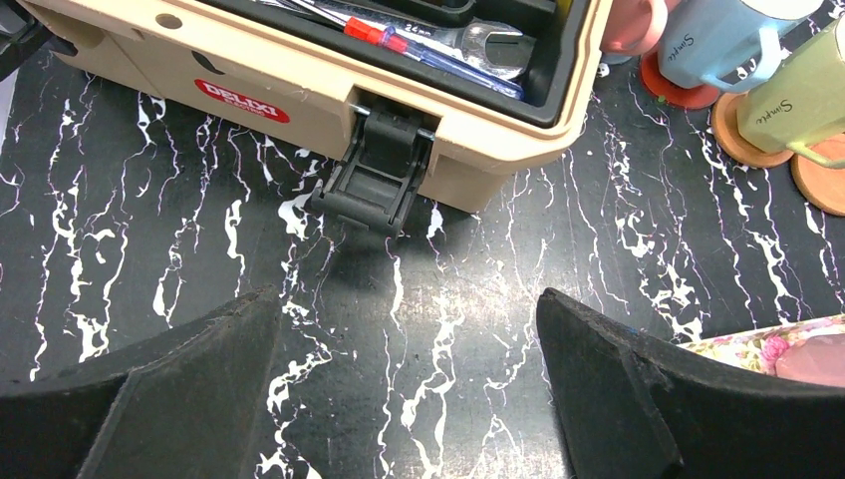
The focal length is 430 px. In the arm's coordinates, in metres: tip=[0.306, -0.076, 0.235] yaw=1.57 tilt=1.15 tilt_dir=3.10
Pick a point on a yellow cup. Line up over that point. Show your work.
Yellow cup: at (790, 112)
Where the gripper would land: (389, 336)
Offset right in the image ≈ 0.340 m
Offset up in the image ≈ 0.186 m
Image right, in the arm's axes = (cos(yaw), sin(yaw)) = (cos(1.57), sin(1.57)) = (0.001, 1.000)
Image up, in the arm's axes = (-sin(yaw), cos(yaw)) = (-1.000, 0.001)
Move = offset right × image right + offset up × image up = 0.340 × (0.001, 1.000) + 0.186 × (-1.000, 0.001) = (-0.186, 0.340) m
Goal = tip + move = (0.306, -0.076) + (-0.186, 0.340) = (0.120, 0.264) m
Distance to move = √((-0.186)² + 0.340²) = 0.388 m
Already lined up (within 0.02 m)? 0.388 ≥ 0.02, so no
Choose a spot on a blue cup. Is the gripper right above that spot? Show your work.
Blue cup: at (719, 32)
Where the gripper would land: (389, 336)
Offset right in the image ≈ 0.272 m
Offset up in the image ≈ 0.247 m
Image right, in the arm's axes = (cos(yaw), sin(yaw)) = (cos(1.57), sin(1.57)) = (0.001, 1.000)
Image up, in the arm's axes = (-sin(yaw), cos(yaw)) = (-1.000, 0.001)
Move = offset right × image right + offset up × image up = 0.272 × (0.001, 1.000) + 0.247 × (-1.000, 0.001) = (-0.247, 0.272) m
Goal = tip + move = (0.306, -0.076) + (-0.247, 0.272) = (0.059, 0.196) m
Distance to move = √((-0.247)² + 0.272²) = 0.367 m
Lined up (within 0.02 m)? 0.367 ≥ 0.02, so no
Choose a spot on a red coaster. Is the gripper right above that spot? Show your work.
Red coaster: at (694, 99)
Where the gripper would land: (389, 336)
Offset right in the image ≈ 0.308 m
Offset up in the image ≈ 0.239 m
Image right, in the arm's axes = (cos(yaw), sin(yaw)) = (cos(1.57), sin(1.57)) = (0.001, 1.000)
Image up, in the arm's axes = (-sin(yaw), cos(yaw)) = (-1.000, 0.001)
Move = offset right × image right + offset up × image up = 0.308 × (0.001, 1.000) + 0.239 × (-1.000, 0.001) = (-0.239, 0.308) m
Goal = tip + move = (0.306, -0.076) + (-0.239, 0.308) = (0.067, 0.232) m
Distance to move = √((-0.239)² + 0.308²) = 0.390 m
Lined up (within 0.02 m)? 0.390 ≥ 0.02, so no
